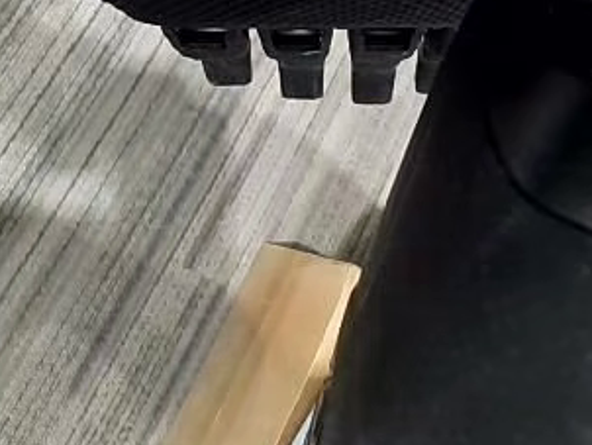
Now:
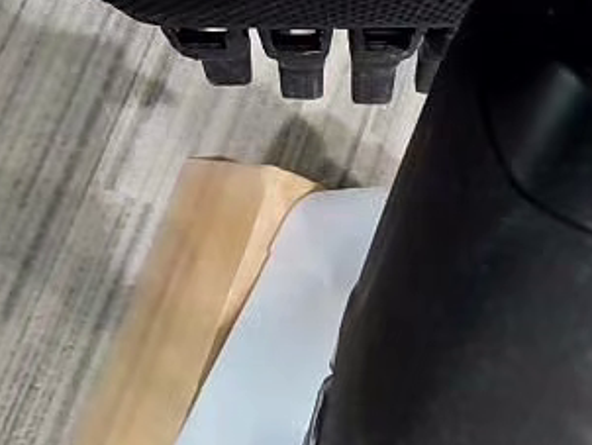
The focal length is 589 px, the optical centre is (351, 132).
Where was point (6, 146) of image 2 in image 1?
[99, 220]
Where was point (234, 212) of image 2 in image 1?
[306, 306]
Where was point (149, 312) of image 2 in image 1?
[211, 402]
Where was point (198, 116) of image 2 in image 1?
[279, 200]
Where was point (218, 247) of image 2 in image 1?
[287, 342]
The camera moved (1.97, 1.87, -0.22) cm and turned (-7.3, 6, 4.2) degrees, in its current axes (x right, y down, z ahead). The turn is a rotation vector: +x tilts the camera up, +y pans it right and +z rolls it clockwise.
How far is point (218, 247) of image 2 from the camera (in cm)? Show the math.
Match in image 1: (287, 342)
Lens distortion: small
With the camera's turn undone = (287, 342) rotated by (7.3, -6, -4.2) degrees = (240, 269)
Parallax in x = 240 − 218 = 22 px
Pixels from centre = 240 − 351 = -111 px
Depth = (focal length × move right − pixels from centre × move ahead) ÷ parallax = (589 × 1.97 − (-111) × (-0.22)) ÷ 22 = (1160.33 − 24.42) ÷ 22 = 1135.91 ÷ 22 = 51.6 cm
